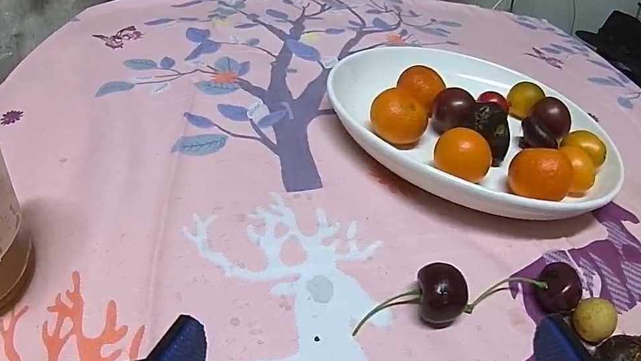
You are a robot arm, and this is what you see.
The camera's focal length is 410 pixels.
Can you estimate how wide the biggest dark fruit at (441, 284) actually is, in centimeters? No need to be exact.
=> Somewhere near 2 centimeters.
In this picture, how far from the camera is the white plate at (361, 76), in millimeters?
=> 347 millimeters.
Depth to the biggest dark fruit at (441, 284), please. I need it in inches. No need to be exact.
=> Maybe 7 inches.
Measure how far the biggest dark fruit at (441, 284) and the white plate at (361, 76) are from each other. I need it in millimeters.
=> Around 226 millimeters, point to point.
